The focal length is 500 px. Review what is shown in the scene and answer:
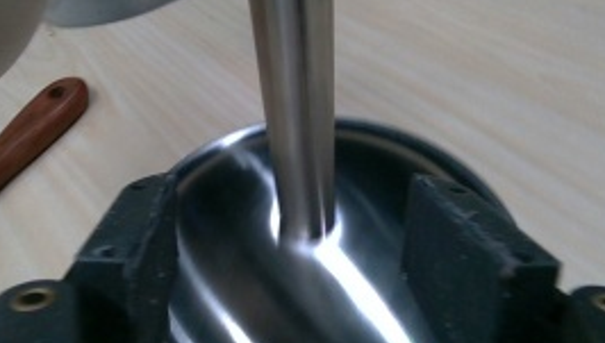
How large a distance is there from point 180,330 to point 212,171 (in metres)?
0.07

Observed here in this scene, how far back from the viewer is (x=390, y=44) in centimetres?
27.4

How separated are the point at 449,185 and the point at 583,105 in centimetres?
16.8

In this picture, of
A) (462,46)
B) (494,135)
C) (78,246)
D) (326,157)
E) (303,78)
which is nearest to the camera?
(303,78)

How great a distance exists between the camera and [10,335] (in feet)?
0.18

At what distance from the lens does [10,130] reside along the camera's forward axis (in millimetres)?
219

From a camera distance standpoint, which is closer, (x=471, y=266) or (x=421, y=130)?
(x=471, y=266)

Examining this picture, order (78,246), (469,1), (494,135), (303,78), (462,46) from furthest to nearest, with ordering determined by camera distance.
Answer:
(469,1), (462,46), (494,135), (78,246), (303,78)

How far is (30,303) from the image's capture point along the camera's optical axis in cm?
6.1

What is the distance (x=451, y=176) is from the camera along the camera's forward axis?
20.1 centimetres

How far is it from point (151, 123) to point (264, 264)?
10.7cm

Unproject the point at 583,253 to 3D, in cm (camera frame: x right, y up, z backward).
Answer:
(9.6, -2.8, -18.2)

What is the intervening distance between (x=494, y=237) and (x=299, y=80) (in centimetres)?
5.7

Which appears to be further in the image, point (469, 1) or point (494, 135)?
point (469, 1)

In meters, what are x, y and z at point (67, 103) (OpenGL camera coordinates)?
(-0.117, 0.034, -0.233)

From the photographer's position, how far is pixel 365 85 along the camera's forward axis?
251 mm

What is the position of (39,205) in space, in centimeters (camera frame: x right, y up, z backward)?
(-11.5, -1.5, -20.5)

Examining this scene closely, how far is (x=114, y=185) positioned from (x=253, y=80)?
9.1 centimetres

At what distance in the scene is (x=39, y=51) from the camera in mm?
290

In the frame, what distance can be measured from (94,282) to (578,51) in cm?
26.6

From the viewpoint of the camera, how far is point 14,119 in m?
0.22

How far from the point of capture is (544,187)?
0.666ft

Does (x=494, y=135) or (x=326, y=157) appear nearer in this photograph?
(x=326, y=157)
